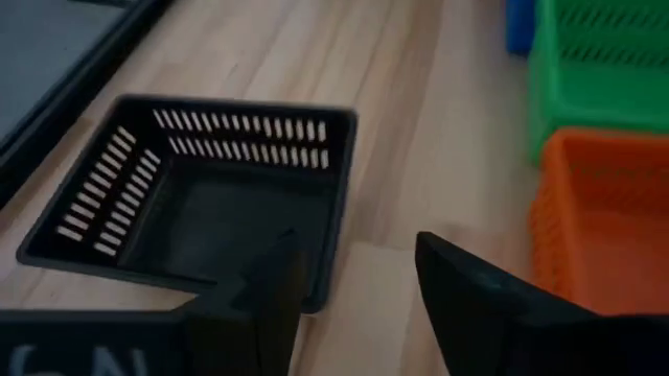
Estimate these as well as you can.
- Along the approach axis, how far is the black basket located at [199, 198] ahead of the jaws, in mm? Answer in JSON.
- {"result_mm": 130}
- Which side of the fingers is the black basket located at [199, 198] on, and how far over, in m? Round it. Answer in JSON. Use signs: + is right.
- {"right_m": -0.11}
